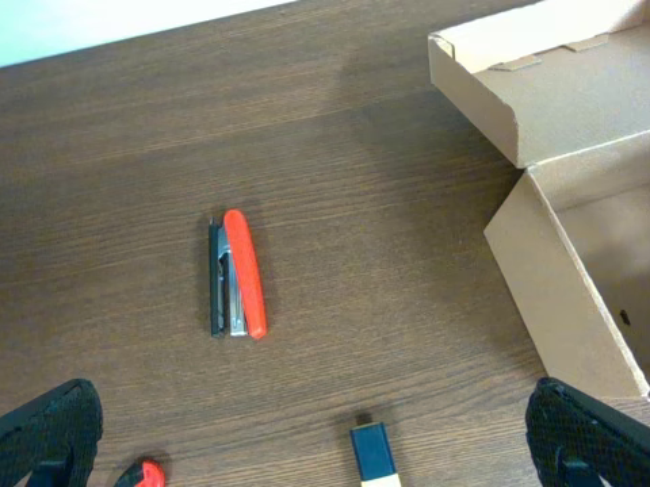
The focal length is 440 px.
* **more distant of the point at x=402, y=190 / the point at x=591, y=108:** The point at x=402, y=190.
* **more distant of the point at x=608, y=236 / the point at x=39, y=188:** The point at x=39, y=188.
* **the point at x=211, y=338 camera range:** 34.8 centimeters.
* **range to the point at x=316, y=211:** 37.8 centimeters.
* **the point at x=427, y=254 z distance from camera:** 35.7 centimeters.
